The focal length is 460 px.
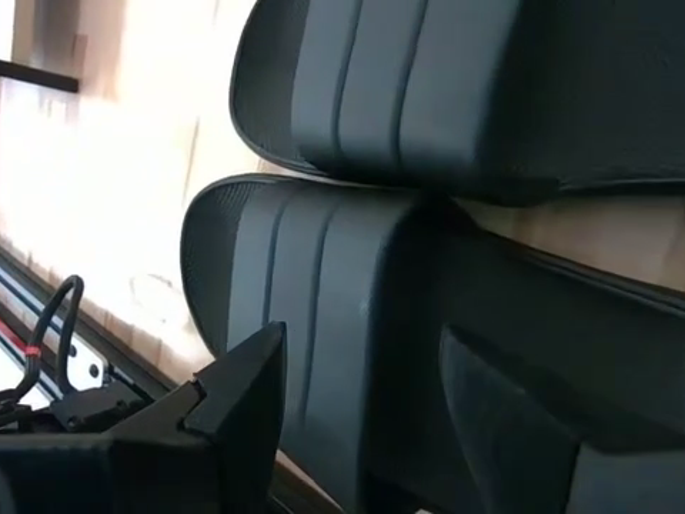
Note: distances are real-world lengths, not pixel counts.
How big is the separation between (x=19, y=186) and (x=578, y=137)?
0.46 metres

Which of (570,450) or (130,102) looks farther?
(130,102)

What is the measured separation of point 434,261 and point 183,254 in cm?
13.3

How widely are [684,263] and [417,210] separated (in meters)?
0.08

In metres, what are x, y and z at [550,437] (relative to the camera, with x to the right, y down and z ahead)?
(0.029, 0.025, 0.064)

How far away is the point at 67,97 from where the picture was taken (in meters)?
0.35

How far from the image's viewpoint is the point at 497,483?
0.08m

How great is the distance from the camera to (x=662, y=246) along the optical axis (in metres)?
0.14

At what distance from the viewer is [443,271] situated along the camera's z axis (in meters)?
0.15

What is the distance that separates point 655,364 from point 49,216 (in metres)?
0.42

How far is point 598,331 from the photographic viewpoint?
131 mm

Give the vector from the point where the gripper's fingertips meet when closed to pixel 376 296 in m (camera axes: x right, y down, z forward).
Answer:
(0.004, -0.009, 0.017)

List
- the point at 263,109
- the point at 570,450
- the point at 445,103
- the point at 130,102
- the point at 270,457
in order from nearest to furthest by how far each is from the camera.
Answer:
the point at 570,450 → the point at 270,457 → the point at 445,103 → the point at 263,109 → the point at 130,102

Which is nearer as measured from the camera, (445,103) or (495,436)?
(495,436)

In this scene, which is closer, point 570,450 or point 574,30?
point 570,450

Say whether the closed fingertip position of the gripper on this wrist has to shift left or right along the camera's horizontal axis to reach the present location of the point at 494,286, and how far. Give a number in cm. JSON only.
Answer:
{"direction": "right", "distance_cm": 4.2}

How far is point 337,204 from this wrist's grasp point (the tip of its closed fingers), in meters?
0.05

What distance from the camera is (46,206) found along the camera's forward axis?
37.9 centimetres

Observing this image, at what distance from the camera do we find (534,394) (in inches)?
2.78

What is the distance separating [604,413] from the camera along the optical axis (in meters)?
0.07

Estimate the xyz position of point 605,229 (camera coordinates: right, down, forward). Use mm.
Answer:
(85, -9, 152)

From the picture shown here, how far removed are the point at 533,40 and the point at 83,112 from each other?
0.33 meters

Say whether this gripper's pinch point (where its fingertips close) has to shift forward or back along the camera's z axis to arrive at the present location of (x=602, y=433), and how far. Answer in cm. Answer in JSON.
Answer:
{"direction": "back", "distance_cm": 5.0}

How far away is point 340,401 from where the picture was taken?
5.30 inches

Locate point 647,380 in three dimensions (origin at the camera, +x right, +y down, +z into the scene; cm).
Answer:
(8.1, 3.3, 12.5)

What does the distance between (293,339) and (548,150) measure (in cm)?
9.4

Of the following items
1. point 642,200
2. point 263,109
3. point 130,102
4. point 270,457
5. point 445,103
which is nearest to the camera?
point 270,457
